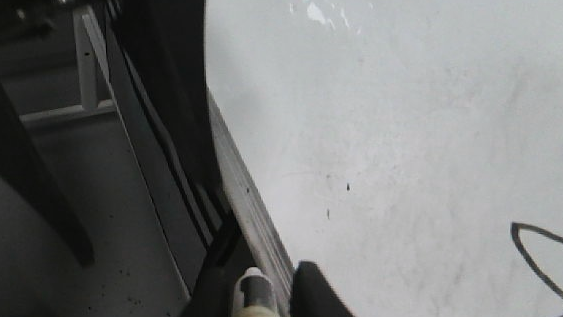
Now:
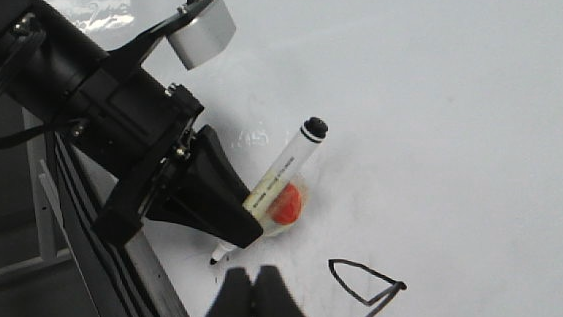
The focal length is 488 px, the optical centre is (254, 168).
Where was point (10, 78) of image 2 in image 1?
moved
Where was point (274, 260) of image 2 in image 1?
[422, 204]
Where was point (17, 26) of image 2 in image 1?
moved
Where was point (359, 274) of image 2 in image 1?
[559, 254]
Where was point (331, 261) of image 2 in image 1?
[516, 225]
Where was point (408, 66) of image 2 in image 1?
out of view
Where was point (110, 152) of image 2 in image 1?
moved
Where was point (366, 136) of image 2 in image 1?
out of view
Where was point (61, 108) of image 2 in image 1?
moved
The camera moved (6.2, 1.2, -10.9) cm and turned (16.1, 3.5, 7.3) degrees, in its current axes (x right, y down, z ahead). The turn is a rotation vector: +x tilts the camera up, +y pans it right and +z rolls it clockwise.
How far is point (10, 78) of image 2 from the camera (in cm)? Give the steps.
In image 1: it moved, so can't triangulate
Depth ~ 25.8 cm
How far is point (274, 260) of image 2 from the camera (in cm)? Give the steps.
In image 1: (422, 204)
Lens distortion: small
With the camera's turn undone = (422, 204) rotated by (-16.1, -3.5, -7.3) degrees = (410, 325)
Shift in x = 410 - 274 = 136 px
Pixels from centre = 410 - 254 = 156 px
Depth = (focal length * move right - pixels from centre * move ahead) / shift = (488 * 6.2 - 156 * (-10.9)) / 136 = (3025.6 - (-1700.4)) / 136 = 4726 / 136 = 34.8 cm
